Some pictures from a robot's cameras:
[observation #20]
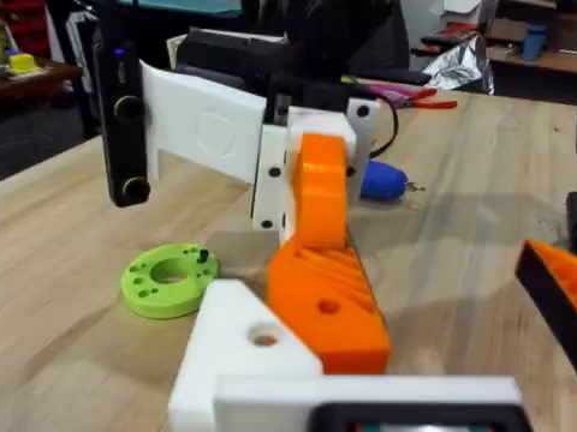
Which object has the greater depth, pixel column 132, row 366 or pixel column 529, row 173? pixel column 529, row 173
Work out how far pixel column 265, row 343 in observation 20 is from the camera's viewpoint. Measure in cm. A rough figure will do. 14
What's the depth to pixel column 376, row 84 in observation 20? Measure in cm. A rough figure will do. 93
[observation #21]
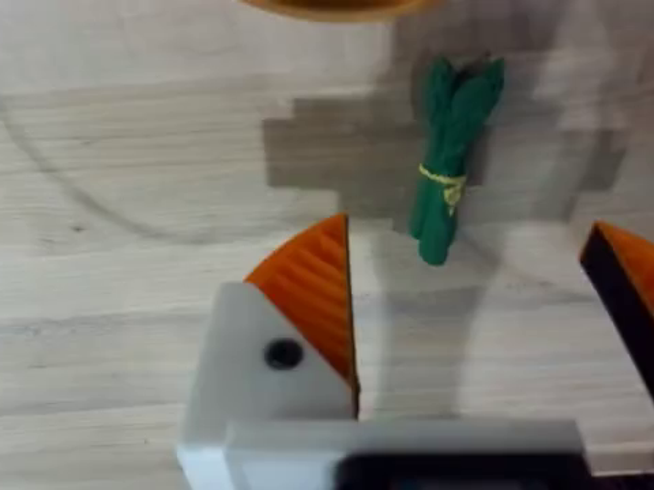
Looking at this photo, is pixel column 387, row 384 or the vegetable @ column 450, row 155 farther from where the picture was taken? pixel column 387, row 384
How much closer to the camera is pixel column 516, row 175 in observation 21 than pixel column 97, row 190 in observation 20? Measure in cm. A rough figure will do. 34
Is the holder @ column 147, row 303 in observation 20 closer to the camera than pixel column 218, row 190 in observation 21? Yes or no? No.
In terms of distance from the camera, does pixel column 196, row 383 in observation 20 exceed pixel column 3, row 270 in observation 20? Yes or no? No.
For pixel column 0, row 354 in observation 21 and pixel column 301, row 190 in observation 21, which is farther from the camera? pixel column 0, row 354 in observation 21
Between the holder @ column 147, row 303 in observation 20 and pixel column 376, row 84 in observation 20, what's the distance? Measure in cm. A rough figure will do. 72
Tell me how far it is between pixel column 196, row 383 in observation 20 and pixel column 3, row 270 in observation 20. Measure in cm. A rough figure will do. 42
